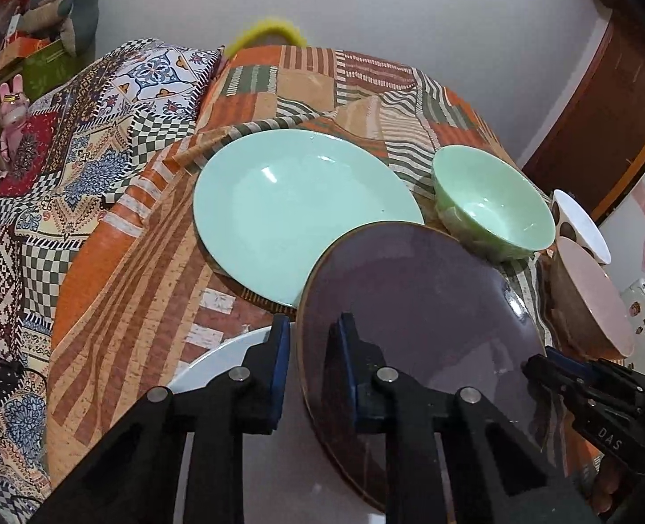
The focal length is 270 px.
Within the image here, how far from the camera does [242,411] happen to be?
0.067 meters

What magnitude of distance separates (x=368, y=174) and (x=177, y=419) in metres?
0.239

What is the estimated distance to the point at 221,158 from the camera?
0.659 feet

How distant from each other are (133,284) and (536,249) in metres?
0.314

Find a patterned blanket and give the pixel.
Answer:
(48, 166)

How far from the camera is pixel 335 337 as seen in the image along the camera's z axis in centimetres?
11.4

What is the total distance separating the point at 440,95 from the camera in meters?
0.521

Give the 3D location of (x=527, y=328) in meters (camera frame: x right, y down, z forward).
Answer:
(0.161, 0.054, 0.165)

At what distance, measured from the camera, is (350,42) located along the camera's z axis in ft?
3.290

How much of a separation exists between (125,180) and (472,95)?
185.0cm

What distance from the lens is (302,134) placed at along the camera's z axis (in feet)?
0.798

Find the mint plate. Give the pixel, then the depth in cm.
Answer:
(301, 215), 20.9 cm

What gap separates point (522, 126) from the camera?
1.519 meters

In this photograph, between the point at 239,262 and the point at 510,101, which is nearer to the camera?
the point at 239,262

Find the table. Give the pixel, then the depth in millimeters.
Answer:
[146, 304], 149 millimeters

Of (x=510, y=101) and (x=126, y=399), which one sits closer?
(x=126, y=399)

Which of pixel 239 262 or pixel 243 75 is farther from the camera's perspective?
pixel 243 75

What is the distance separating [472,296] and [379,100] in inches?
16.45

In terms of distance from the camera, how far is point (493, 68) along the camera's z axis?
1112 mm

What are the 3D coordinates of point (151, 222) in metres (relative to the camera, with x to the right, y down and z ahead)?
(-0.159, -0.036, 0.217)
